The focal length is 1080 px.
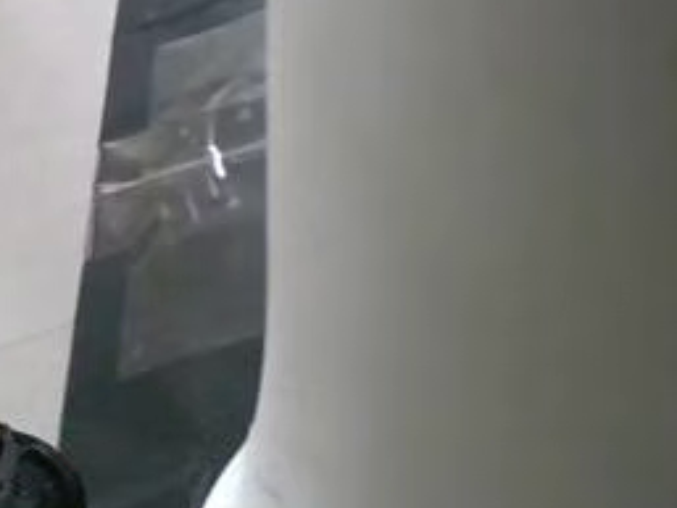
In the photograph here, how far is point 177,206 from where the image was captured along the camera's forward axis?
0.269 m

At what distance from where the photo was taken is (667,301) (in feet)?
0.251

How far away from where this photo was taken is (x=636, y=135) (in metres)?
0.080

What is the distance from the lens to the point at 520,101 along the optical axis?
8.4 centimetres

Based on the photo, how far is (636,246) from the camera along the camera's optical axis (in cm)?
7.8

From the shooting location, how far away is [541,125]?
0.083 meters

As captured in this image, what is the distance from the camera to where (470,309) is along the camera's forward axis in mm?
82

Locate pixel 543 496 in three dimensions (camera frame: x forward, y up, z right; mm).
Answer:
(68, -16, 13)

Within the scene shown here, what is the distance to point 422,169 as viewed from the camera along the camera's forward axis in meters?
0.088

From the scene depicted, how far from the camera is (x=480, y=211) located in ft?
0.276
